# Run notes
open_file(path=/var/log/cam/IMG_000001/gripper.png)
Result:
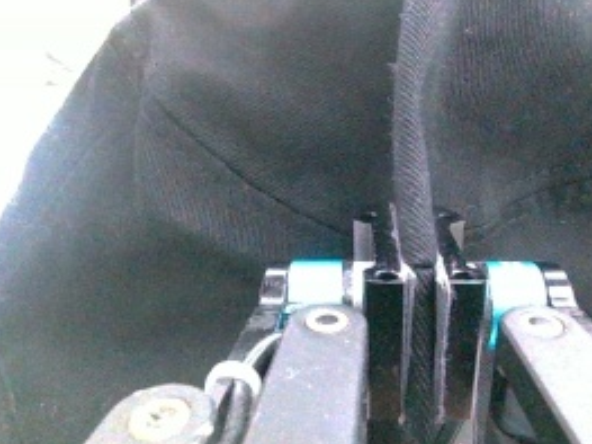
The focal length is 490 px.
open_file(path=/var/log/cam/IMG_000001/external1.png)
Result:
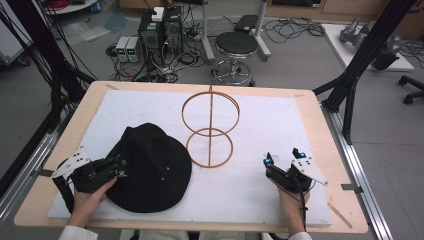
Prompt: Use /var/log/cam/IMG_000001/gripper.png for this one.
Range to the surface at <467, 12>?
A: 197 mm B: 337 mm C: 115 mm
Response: C

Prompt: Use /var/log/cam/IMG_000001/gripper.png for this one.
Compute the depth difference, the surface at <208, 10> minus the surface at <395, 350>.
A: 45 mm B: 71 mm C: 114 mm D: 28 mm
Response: A

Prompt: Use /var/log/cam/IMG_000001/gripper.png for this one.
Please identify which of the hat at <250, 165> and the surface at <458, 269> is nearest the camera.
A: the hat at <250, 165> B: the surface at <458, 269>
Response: B

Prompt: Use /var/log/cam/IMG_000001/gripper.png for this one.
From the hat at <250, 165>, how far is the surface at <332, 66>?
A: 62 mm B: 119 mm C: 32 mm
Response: C

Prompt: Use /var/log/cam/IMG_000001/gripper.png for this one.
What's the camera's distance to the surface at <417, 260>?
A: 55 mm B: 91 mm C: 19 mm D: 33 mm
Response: B

